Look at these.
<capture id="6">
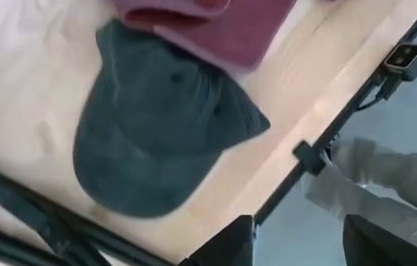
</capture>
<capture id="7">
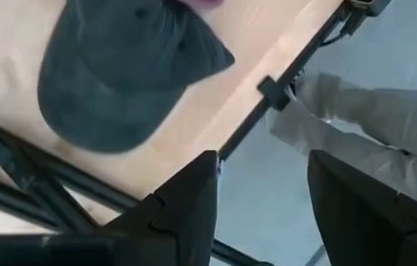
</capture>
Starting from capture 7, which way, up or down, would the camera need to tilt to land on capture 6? Up.
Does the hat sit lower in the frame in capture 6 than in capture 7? Yes.
